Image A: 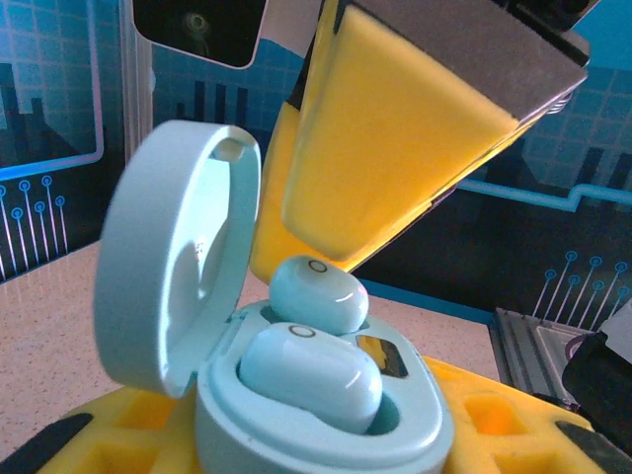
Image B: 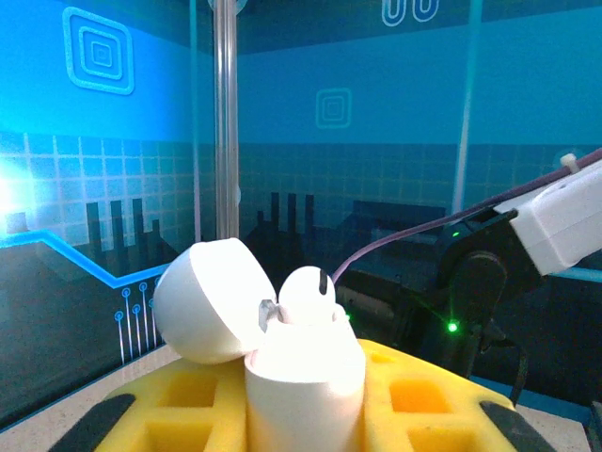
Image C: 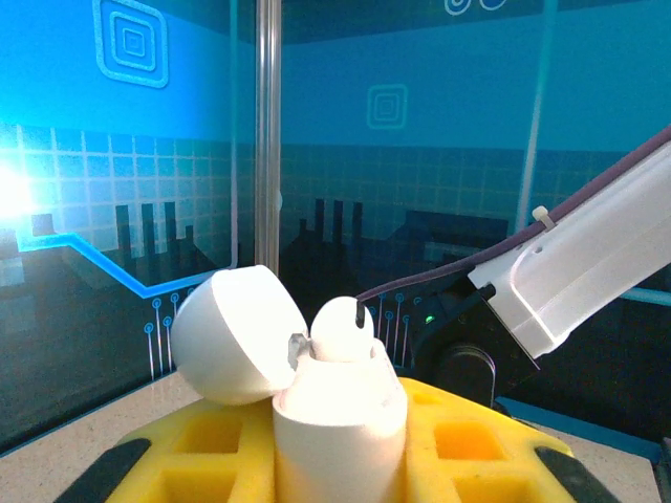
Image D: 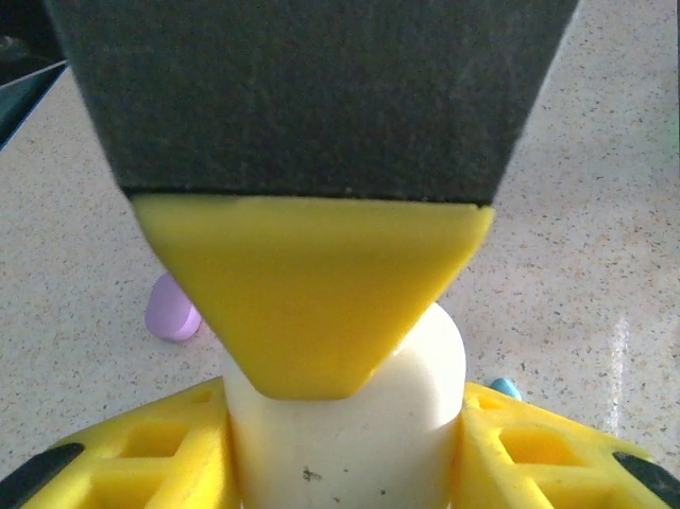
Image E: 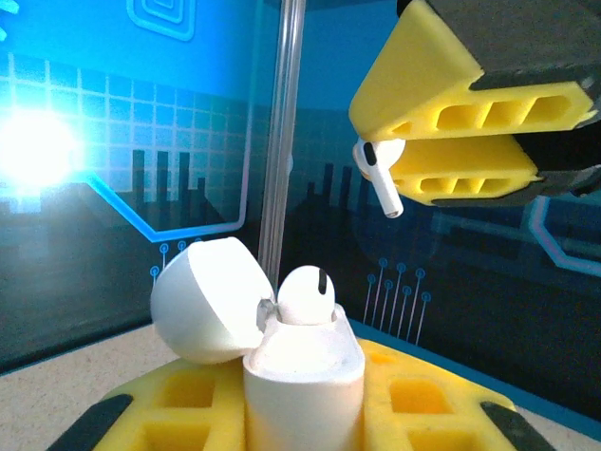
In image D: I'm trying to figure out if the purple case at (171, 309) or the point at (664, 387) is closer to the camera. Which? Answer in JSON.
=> {"value": "point at (664, 387)"}
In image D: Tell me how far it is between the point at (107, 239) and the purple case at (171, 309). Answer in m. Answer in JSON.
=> {"value_m": 0.134}
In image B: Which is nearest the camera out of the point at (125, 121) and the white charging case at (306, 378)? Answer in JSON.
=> {"value": "white charging case at (306, 378)"}
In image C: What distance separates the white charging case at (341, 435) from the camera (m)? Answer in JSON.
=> {"value_m": 0.055}
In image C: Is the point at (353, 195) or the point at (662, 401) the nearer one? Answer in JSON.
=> {"value": "point at (662, 401)"}
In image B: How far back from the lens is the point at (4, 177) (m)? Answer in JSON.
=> {"value_m": 0.490}
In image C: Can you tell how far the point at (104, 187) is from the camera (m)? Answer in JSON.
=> {"value_m": 0.591}
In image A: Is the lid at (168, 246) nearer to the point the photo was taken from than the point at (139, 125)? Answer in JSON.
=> {"value": true}
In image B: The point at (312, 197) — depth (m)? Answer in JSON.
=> {"value_m": 0.769}
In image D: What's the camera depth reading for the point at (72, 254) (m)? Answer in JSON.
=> {"value_m": 0.402}
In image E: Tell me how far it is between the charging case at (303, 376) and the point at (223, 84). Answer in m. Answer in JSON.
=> {"value_m": 0.702}
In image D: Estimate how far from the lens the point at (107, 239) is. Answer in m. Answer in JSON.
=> {"value_m": 0.403}
